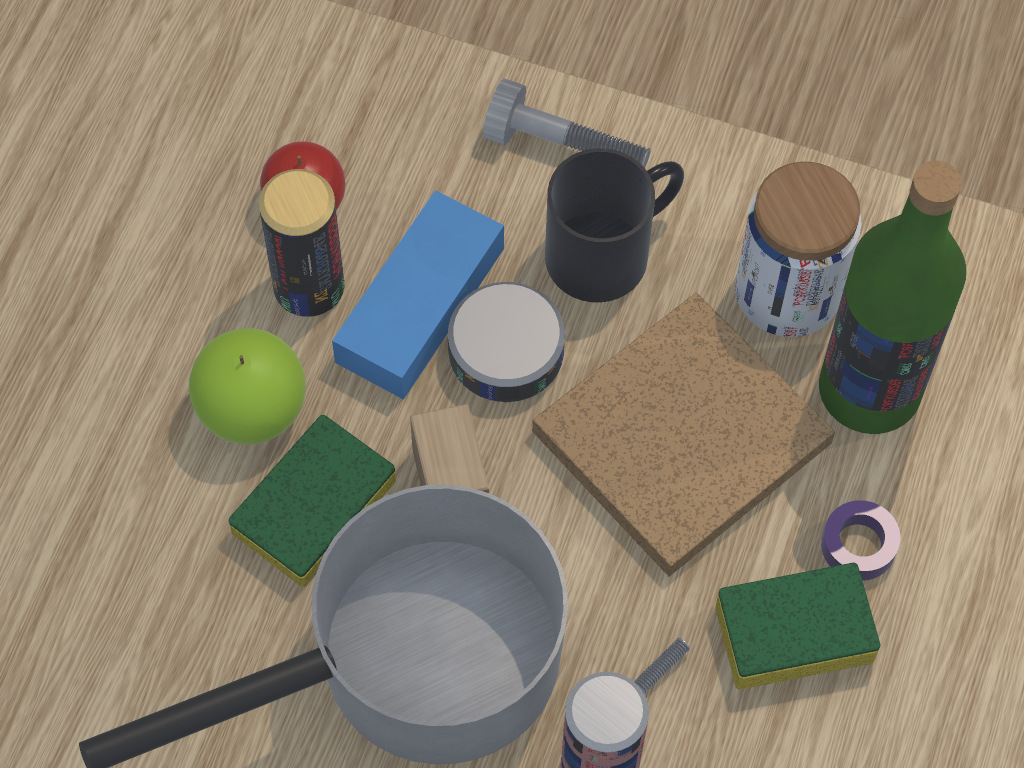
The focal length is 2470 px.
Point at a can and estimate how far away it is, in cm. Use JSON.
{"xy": [506, 342], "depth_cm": 178.6}
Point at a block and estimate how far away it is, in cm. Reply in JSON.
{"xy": [418, 294], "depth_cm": 180.0}
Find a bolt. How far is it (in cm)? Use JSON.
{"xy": [546, 125], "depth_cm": 186.7}
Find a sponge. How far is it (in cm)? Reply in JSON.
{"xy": [311, 498], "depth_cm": 174.3}
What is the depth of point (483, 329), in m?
1.79
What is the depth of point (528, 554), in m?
1.71
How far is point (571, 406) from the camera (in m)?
1.78
